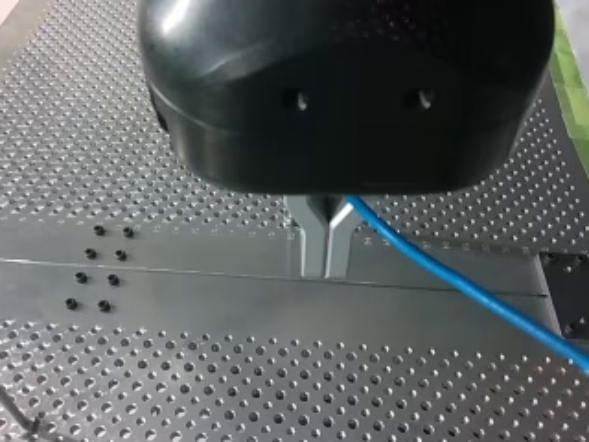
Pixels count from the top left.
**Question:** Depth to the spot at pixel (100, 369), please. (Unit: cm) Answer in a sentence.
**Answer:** The estimated depth of the spot at pixel (100, 369) from the camera is 47.0 centimetres.

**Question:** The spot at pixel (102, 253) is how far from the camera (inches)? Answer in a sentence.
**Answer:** Seen from the camera, the spot at pixel (102, 253) lies at a depth of 21.8 inches.

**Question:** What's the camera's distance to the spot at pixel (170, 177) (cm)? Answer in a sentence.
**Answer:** The spot at pixel (170, 177) appears at a camera distance of 63.1 centimetres.

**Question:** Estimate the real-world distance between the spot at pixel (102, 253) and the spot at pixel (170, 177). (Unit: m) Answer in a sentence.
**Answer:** In the real scene, the spot at pixel (102, 253) and the spot at pixel (170, 177) are separated by 0.123 metres, point to point.

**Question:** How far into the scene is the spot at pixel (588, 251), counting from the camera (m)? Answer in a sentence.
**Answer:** The spot at pixel (588, 251) has a depth from the camera of 0.576 metres.

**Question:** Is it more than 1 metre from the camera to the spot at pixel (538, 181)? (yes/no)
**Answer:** No.

